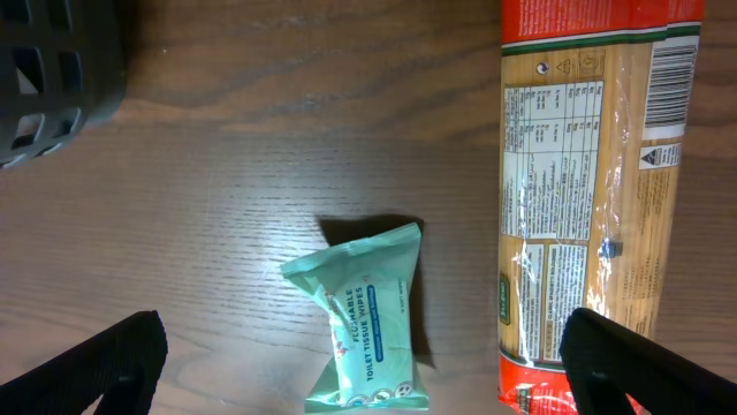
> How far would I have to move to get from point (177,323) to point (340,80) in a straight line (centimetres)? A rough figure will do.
23 centimetres or so.
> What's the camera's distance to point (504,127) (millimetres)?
196 millimetres or so.
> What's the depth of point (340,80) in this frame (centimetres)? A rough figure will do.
It's 22 centimetres away.
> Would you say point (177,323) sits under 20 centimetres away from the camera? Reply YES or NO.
NO
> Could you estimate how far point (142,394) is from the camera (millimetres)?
84 millimetres.
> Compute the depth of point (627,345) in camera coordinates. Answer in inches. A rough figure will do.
Point (627,345) sits about 3 inches away.
